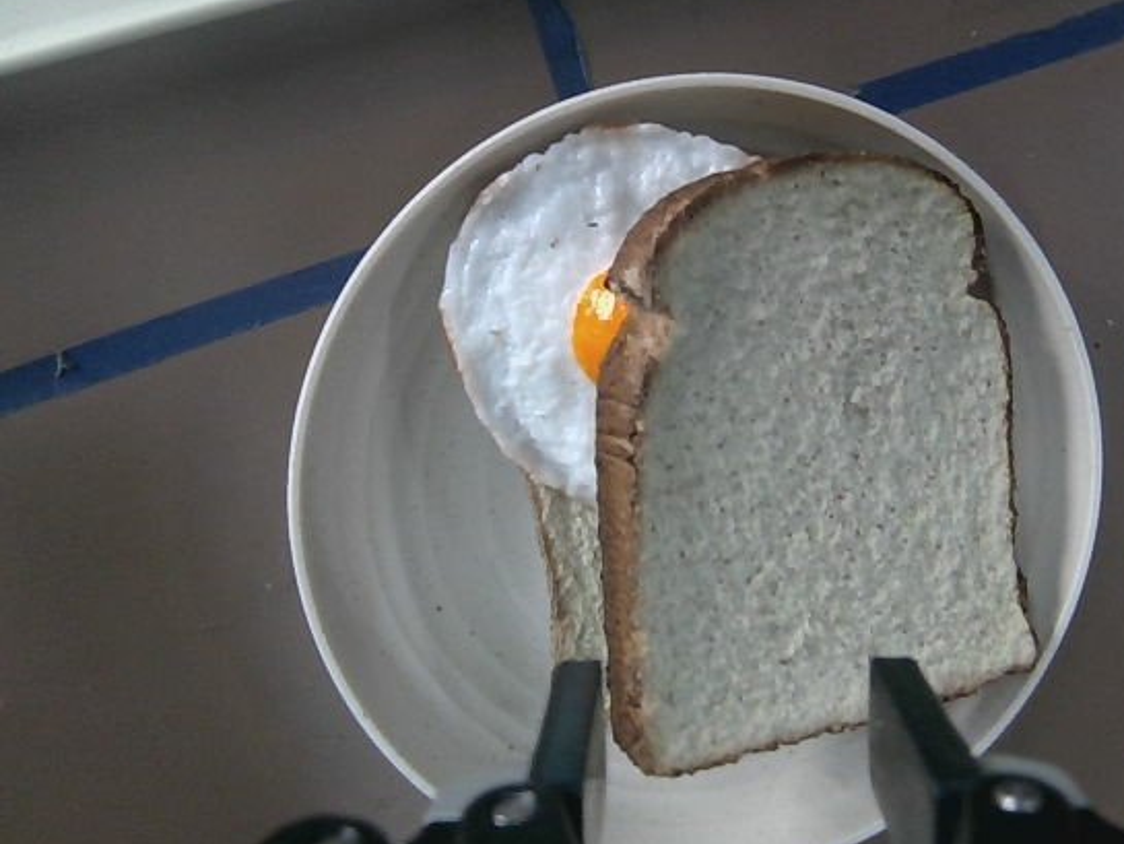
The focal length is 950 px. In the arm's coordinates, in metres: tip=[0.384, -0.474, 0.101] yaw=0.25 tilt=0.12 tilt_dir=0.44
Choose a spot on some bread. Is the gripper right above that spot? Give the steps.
Bread: at (805, 463)
Spot straight below the gripper: (693, 624)
Offset right in the picture ≈ 0.028 m
Offset up in the picture ≈ 0.032 m
Picture right, in the arm's axes = (cos(yaw), sin(yaw)) = (cos(0.25), sin(0.25)) = (0.969, 0.247)
Picture up, in the arm's axes = (-sin(yaw), cos(yaw)) = (-0.247, 0.969)
Move = offset right × picture right + offset up × picture up = 0.028 × (0.969, 0.247) + 0.032 × (-0.247, 0.969) = (0.019, 0.038) m
Goal = tip + move = (0.384, -0.474) + (0.019, 0.038) = (0.403, -0.436) m
Distance to move = √(0.019² + 0.038²) = 0.042 m
Lined up (within 0.02 m)? 0.042 ≥ 0.02, so no
